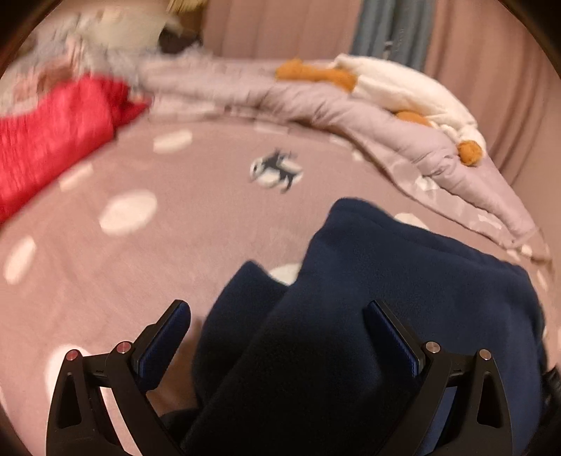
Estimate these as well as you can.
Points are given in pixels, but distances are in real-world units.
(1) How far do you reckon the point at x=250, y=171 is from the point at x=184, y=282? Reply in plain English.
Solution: Taking depth into account, the point at x=250, y=171 and the point at x=184, y=282 are 16.8 cm apart.
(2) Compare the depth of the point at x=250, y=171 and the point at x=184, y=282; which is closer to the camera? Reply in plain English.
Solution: Measured from the camera, the closer of the point at x=250, y=171 and the point at x=184, y=282 is the point at x=184, y=282.
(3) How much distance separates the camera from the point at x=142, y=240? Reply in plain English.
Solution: The point at x=142, y=240 lies at roughly 16.1 cm from the camera.
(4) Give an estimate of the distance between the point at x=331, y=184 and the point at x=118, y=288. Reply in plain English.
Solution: Taking depth into account, the point at x=331, y=184 and the point at x=118, y=288 are 25.7 cm apart.
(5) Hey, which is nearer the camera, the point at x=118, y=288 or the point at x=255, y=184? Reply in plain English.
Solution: In the comparison between the point at x=118, y=288 and the point at x=255, y=184, the closer to the camera is the point at x=118, y=288.
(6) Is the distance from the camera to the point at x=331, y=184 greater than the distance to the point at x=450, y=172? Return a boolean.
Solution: false
